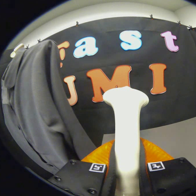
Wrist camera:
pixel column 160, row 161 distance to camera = 0.05 meters
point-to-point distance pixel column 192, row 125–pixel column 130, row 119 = 0.39 meters
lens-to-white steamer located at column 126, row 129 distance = 0.12 meters
